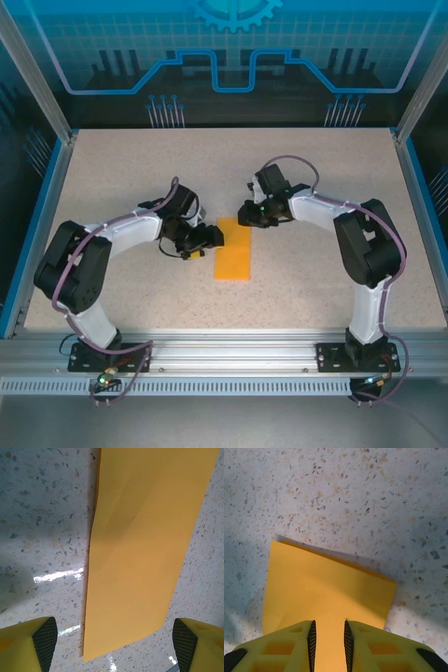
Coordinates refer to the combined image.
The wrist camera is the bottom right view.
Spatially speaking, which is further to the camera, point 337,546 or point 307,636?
point 337,546

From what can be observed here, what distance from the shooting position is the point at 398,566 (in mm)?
106

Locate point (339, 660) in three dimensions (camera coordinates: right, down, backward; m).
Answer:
(0.002, 0.072, -0.130)

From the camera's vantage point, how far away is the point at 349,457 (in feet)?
0.370

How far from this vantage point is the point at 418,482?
9.8 cm

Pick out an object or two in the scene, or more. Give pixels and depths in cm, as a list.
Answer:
- flat paper (327, 588): 12.7 cm

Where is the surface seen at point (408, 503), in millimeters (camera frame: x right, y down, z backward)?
(39, -30, -101)

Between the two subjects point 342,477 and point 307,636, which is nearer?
point 307,636

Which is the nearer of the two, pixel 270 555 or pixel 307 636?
pixel 307 636

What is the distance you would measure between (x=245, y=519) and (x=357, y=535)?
10.8 centimetres

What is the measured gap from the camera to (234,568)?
0.177 metres

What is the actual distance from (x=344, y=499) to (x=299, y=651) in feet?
0.299

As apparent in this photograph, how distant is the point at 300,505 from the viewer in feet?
0.435

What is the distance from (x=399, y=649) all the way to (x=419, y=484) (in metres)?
0.081

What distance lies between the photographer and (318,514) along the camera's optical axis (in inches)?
4.99

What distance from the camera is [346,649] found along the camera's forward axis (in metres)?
0.088

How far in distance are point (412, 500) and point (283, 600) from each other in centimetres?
11.7

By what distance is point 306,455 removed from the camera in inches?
4.97
